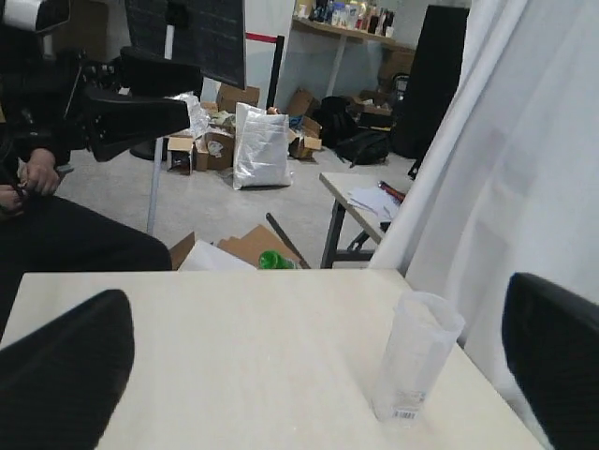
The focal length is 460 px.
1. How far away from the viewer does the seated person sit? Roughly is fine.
about 4 ft
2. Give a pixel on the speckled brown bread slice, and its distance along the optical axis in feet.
I can't answer that: there isn't a speckled brown bread slice in the photo.
